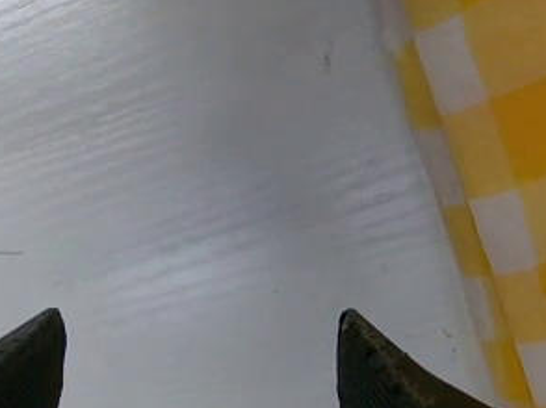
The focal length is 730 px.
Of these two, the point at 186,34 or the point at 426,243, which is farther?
the point at 426,243

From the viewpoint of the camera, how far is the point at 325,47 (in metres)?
0.20

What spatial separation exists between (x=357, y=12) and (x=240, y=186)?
0.06 m

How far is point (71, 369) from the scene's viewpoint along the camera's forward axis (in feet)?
0.81

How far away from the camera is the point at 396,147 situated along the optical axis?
21.6cm

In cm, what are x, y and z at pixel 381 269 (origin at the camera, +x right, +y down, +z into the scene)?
(3.4, 2.1, 23.3)

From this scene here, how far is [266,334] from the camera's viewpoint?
24.2 cm

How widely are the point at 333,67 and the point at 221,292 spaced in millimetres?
80

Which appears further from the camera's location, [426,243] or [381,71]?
[426,243]

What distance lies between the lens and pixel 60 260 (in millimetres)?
229

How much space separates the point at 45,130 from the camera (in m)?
0.21

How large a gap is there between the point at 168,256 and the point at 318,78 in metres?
0.07

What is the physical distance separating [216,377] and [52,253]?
7.1cm

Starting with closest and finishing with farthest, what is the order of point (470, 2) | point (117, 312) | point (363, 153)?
point (470, 2), point (363, 153), point (117, 312)

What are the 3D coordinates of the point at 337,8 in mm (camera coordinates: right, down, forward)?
(17, -52, 199)

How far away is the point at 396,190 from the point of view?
0.22 metres

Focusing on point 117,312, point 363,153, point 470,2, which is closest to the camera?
point 470,2

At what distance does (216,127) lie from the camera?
0.695ft

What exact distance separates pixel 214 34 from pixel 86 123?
0.04m

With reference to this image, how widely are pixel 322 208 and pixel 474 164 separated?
0.152 feet

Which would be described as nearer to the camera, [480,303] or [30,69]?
[30,69]

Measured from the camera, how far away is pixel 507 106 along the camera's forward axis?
200 millimetres

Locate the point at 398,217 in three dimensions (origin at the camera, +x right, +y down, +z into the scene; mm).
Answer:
(38, 4, 226)
